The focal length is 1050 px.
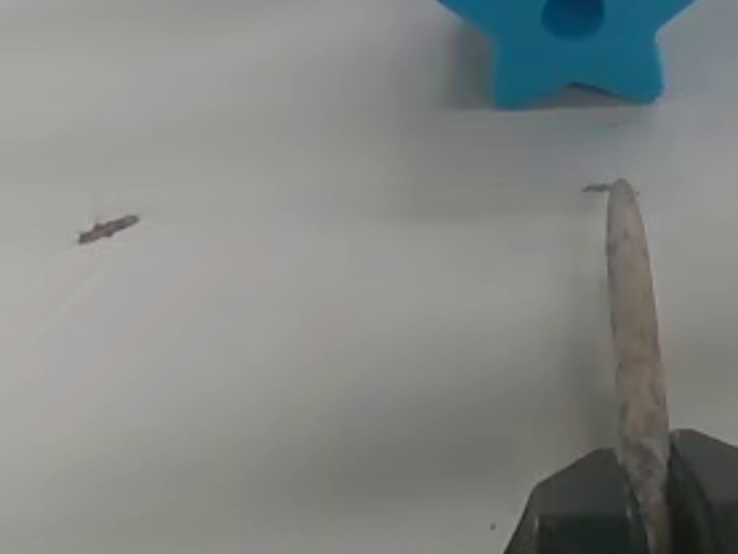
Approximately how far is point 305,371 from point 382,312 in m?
0.01

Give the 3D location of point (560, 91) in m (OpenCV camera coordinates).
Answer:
(0.026, -0.025, 0.142)

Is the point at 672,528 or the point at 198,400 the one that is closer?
the point at 672,528

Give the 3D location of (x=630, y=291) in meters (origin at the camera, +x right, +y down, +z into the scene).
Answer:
(0.029, 0.002, 0.117)

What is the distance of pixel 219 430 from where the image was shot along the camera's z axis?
4.69 inches

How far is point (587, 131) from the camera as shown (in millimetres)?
137

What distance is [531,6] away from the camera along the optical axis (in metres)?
0.13

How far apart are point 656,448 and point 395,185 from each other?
0.06 metres

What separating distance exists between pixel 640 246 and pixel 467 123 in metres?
0.03

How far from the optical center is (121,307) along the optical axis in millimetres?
132

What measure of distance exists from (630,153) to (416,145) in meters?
0.03

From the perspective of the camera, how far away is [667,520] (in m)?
0.08

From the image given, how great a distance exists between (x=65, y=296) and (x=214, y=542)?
1.53 inches

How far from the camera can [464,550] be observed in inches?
4.15

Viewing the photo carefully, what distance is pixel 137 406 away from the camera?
0.403 ft

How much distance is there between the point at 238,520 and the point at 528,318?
0.04 meters

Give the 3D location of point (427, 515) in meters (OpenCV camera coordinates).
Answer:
(0.006, 0.025, 0.108)

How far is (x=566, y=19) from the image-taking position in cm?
13.2

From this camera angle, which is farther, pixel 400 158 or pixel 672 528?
pixel 400 158

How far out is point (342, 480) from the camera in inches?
4.44
